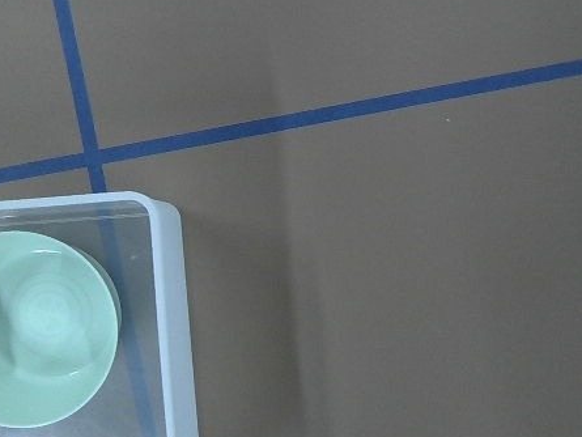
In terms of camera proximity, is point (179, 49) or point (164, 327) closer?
point (164, 327)

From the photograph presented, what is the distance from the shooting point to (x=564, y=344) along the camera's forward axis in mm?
414

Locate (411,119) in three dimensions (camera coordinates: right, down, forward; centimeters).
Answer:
(8.1, -6.6, 40.5)

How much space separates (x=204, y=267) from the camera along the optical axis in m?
0.41

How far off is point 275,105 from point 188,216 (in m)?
0.10

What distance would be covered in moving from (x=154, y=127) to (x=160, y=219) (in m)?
0.11

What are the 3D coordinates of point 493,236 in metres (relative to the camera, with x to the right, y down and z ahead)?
(0.137, 0.012, 0.410)

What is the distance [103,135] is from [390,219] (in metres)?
0.20

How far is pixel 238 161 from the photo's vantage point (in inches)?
16.09

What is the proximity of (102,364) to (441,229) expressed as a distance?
24.0 centimetres

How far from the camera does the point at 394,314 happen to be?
0.41 metres

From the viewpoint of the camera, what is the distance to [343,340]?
416mm

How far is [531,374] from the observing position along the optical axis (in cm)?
41.6

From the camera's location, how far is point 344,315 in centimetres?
41.5

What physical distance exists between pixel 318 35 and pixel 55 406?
291 mm

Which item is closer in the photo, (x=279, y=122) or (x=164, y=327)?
(x=164, y=327)

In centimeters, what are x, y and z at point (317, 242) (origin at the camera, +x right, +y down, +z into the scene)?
(1.8, 1.6, 41.2)

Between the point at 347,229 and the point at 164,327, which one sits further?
the point at 347,229

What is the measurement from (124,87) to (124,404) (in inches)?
8.47

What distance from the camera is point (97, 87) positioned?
0.41 metres

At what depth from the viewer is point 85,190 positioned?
413 millimetres
